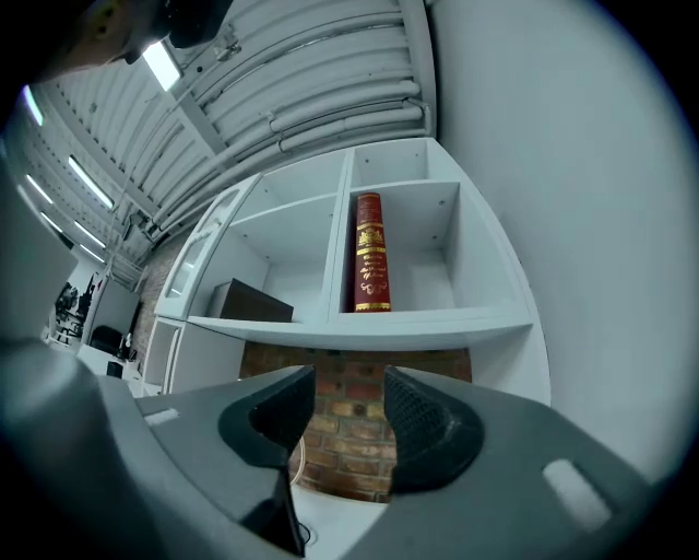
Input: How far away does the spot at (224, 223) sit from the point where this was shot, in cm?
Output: 45.1cm
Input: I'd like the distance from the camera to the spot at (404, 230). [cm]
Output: 45.7cm
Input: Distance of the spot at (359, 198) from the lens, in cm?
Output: 35.3cm
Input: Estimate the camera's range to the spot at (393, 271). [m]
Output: 0.514m
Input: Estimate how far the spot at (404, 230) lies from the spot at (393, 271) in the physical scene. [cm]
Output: 13.3cm
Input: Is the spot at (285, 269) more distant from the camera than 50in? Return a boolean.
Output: false
